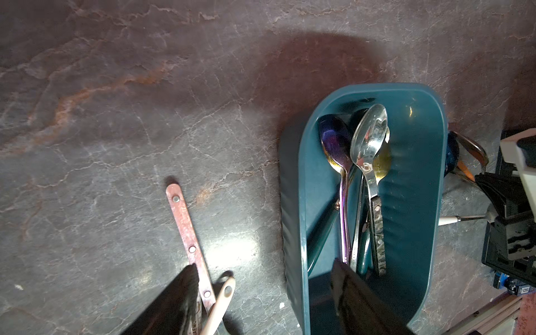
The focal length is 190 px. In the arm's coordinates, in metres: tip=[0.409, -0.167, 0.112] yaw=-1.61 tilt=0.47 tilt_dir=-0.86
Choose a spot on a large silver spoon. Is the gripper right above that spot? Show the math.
Large silver spoon: pixel (369, 135)
Spot straight below the gripper: (231, 206)
Gap right in the image: about 0.127 m
Gap up in the image: about 0.064 m
Image right, in the arm's axes = (cos(yaw), sin(yaw)) = (cos(-1.61), sin(-1.61)) = (-0.039, -0.999)
Image up, in the arm's axes = (-sin(yaw), cos(yaw)) = (0.999, -0.039)
Move = gap right * image right + gap up * image up = 0.127 * (-0.039, -0.999) + 0.064 * (0.999, -0.039) = (0.059, -0.129) m
New position = tip + move = (0.409, -0.167) + (0.059, -0.129) = (0.468, -0.296) m
Distance to move = sqrt(0.059^2 + (-0.129)^2) = 0.142 m
Lined up (within 0.02 m)? 0.142 >= 0.02, so no
